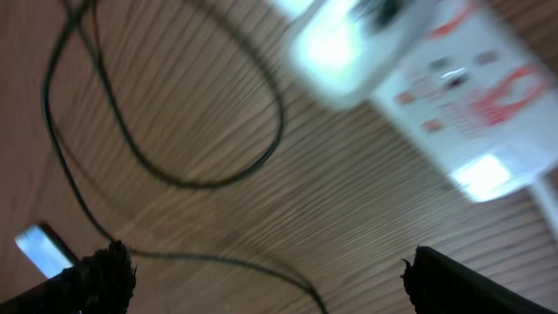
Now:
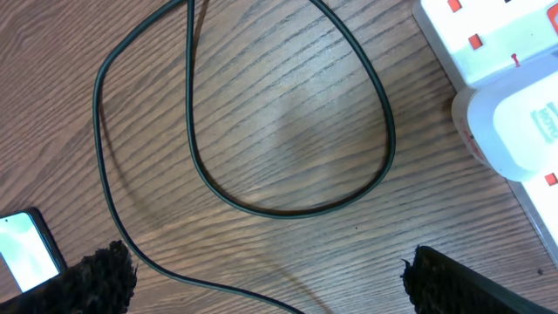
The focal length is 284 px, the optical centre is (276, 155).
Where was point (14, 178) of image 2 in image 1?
[20, 202]
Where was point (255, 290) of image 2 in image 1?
[220, 256]
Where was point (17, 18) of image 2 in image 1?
out of view
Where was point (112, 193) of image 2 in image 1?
[87, 197]
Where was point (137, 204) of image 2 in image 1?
[110, 202]
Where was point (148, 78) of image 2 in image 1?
[79, 94]
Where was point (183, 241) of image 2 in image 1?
[154, 225]
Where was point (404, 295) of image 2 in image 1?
[338, 234]
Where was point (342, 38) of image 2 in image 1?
[207, 15]
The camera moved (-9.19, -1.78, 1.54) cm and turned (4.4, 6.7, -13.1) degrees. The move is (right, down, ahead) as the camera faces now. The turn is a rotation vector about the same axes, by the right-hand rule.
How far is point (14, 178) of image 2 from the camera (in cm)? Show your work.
In image 1: (20, 202)
Lens distortion: small
With the camera's turn undone = (20, 202) rotated by (-4.4, -6.7, 13.1) degrees = (-58, 160)
Parallax in x = -58 - 14 = -72 px
Pixels from centre = -58 - 276 = -334 px
Depth = (focal length * move right - pixels from centre * move ahead) / parallax = (284 * (-9.19) - (-334) * 1.54) / (-72) = (-2609.96 - (-514.36)) / (-72) = -2095.6 / (-72) = 29.1 cm
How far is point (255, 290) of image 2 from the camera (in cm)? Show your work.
In image 1: (220, 256)
Lens distortion: small
With the camera's turn undone = (220, 256) rotated by (-4.4, -6.7, 13.1) degrees = (157, 265)
Parallax in x = 157 - 255 = -98 px
Pixels from centre = 157 - 276 = -119 px
Depth = (focal length * move right - pixels from centre * move ahead) / parallax = (284 * (-9.19) - (-119) * 1.54) / (-98) = (-2609.96 - (-183.26)) / (-98) = -2426.7 / (-98) = 24.8 cm
